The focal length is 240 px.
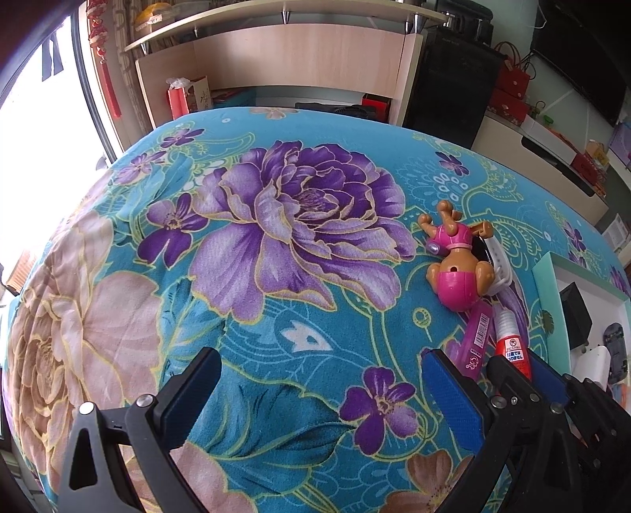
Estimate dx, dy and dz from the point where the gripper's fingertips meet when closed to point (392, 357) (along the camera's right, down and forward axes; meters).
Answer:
(0.043, 0.012, 0.002)

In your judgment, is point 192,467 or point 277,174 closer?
point 192,467

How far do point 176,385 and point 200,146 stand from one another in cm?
28.2

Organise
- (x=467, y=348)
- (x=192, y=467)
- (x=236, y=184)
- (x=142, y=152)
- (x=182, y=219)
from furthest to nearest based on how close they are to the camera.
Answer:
(x=142, y=152) > (x=236, y=184) > (x=182, y=219) > (x=467, y=348) > (x=192, y=467)

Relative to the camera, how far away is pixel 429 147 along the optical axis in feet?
0.84

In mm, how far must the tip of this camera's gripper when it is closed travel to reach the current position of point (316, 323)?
14

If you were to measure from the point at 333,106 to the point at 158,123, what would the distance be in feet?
3.04

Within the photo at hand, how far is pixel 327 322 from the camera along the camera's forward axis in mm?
143

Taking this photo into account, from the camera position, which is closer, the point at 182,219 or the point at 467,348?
the point at 467,348

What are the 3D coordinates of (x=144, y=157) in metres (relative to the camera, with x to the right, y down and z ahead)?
(-0.241, -0.166, 0.235)

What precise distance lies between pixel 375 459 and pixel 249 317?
0.364 ft

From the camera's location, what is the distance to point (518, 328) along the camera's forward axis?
0.15 m

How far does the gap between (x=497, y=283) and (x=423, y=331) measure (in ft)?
0.23

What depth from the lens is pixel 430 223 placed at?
18.2 centimetres

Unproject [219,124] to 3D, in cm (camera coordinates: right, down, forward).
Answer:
(-14.6, -22.3, 27.7)

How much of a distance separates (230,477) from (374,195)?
0.776 feet

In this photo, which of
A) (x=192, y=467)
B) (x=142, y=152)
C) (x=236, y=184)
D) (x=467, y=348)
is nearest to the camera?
(x=192, y=467)

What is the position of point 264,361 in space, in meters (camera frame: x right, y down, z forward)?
(-0.031, 0.046, 0.127)

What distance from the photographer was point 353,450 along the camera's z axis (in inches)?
4.06

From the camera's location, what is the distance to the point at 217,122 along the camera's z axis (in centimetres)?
28.1

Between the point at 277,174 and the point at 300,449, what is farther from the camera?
the point at 277,174

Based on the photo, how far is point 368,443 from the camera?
0.347ft

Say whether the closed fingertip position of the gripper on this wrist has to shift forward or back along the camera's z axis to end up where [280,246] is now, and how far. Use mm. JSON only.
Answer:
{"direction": "forward", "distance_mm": 39}

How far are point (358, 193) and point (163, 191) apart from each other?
0.19m

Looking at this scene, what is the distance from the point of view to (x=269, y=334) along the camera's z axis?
136 mm

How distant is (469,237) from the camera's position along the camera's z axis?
0.14 meters

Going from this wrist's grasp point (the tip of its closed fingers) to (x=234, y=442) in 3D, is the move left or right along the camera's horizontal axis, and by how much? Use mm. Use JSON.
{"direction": "left", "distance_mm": 45}
